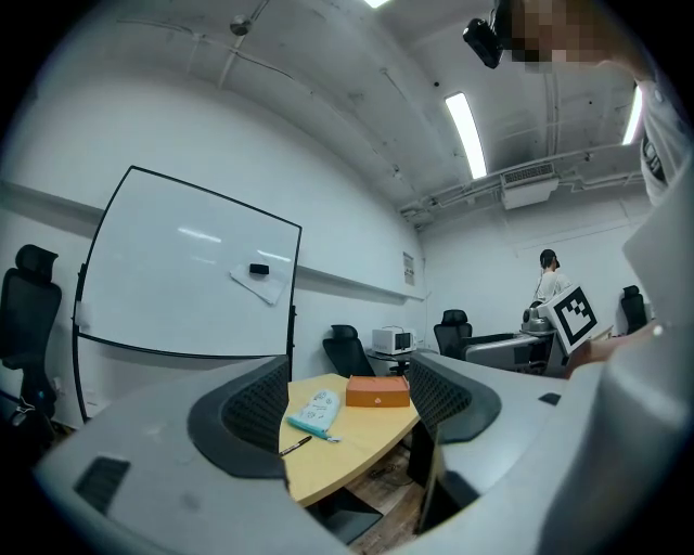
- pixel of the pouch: (316, 409)
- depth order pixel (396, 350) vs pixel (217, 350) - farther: pixel (396, 350)
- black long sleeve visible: No.
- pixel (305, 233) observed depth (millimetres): 1327
